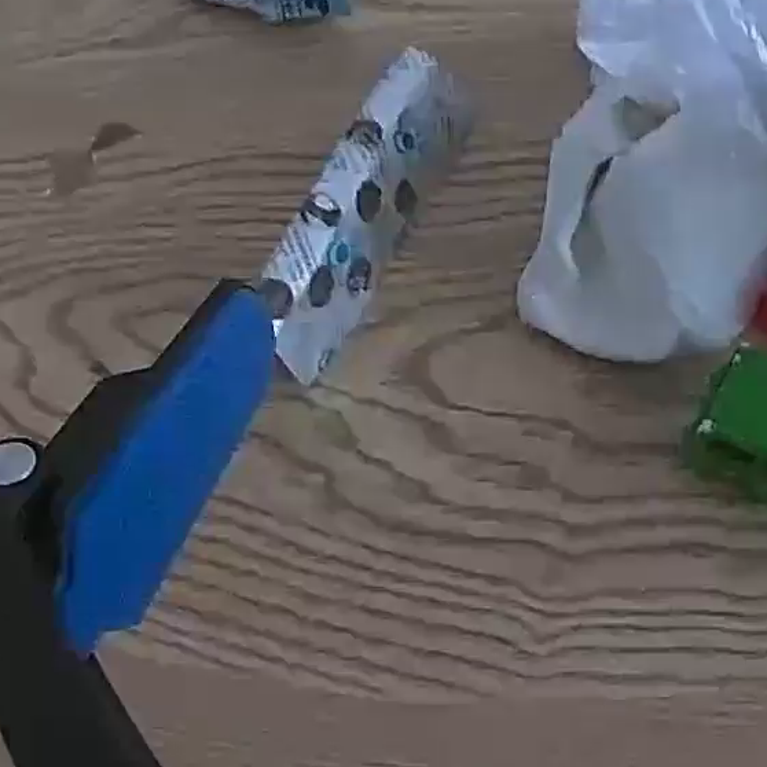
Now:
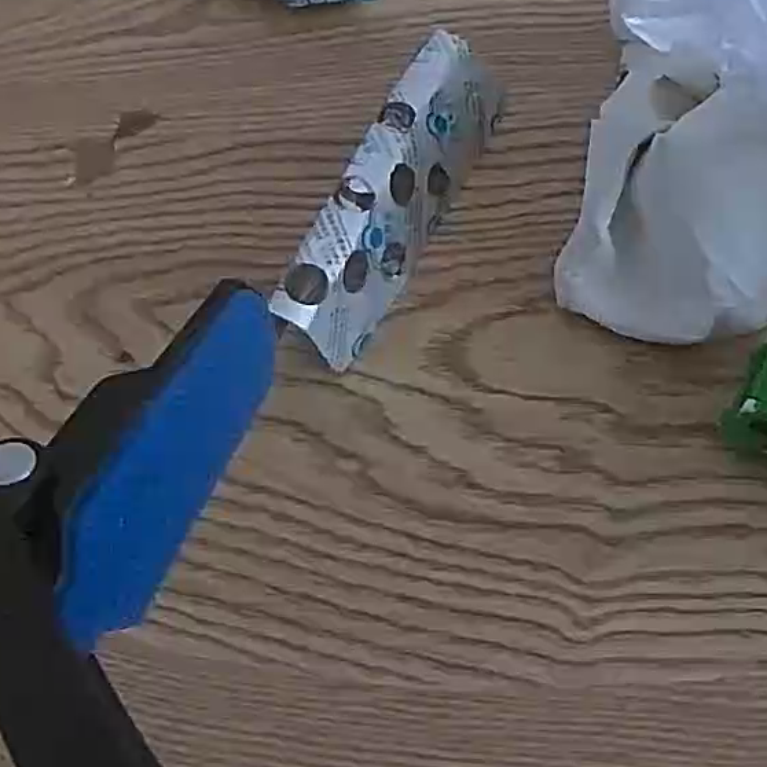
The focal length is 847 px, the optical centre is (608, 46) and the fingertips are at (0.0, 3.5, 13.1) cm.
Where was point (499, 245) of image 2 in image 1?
[464, 262]
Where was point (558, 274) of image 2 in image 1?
[521, 291]
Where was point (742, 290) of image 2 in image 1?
[701, 311]
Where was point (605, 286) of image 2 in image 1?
[567, 304]
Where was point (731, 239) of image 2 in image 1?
[690, 261]
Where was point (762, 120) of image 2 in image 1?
[718, 143]
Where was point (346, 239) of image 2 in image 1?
[312, 255]
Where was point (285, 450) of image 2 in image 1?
[254, 461]
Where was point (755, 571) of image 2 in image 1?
[711, 589]
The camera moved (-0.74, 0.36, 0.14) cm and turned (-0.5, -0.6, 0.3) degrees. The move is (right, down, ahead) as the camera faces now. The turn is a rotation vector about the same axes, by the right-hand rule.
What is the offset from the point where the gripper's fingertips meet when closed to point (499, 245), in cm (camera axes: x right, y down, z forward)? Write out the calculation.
Same point in image 1: (464, 262)
Lens distortion: too large to triangulate
Depth by eye ≈ 24.0 cm
Right of the camera ≈ -3.2 cm
Down from the camera ≈ 5.8 cm
Offset = (right, down, depth) - fingertips = (-3.2, 5.8, 24.0) - (0.0, 3.5, 13.1) = (-3.2, 2.3, 10.9) cm
Is that point where the fingertips would close? no
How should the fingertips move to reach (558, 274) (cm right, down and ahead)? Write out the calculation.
Same point in image 1: (521, 291)
Lens distortion: small
Without the rotation = (521, 291) rotated by (0.5, 0.6, -0.3) degrees = (531, 283)
Disparity in x = 531 - 558 = -27 px
Pixels from centre = 531 - 608 = -77 px
Depth = (focal length · move right - pixels from centre · move ahead) / disparity = (847 · (-0.74) - (-77) · 0.14) / (-27) = (-626.78 - (-10.78)) / (-27) = -616 / (-27) = 22.8 cm
Right of the camera ≈ -1.4 cm
Down from the camera ≈ 6.3 cm
Offset = (right, down, depth) - fingertips = (-1.4, 6.3, 22.8) - (0.0, 3.5, 13.1) = (-1.4, 2.8, 9.7) cm
Is that point where the fingertips would close? no
